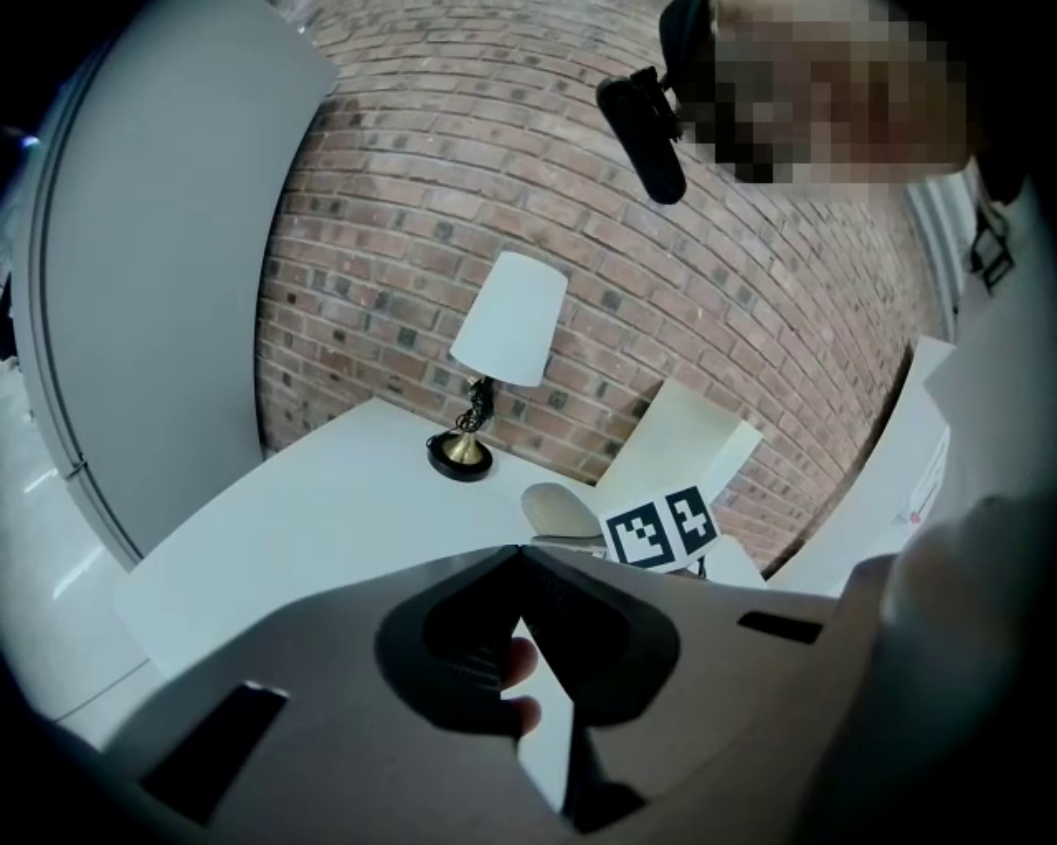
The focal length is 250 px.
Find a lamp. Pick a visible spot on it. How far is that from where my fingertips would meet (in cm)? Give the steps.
Where the fingertips would meet: at (543, 537), depth: about 11.0 cm
Lamp: at (504, 339), depth: about 33.8 cm
Forward = object depth - fingertip depth = 33.8 - 11.0 = 22.8 cm
Right of the fingertips: about -3.9 cm
Down from the fingertips: about -17.1 cm
Straight-line distance = sqrt(forward^2 + right^2 + down^2) = sqrt(22.8^2 + (-3.9)^2 + (-17.1)^2) = 28.8 cm
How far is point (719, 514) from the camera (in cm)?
68.8
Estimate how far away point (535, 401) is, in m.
0.56
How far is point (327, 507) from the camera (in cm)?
28.0
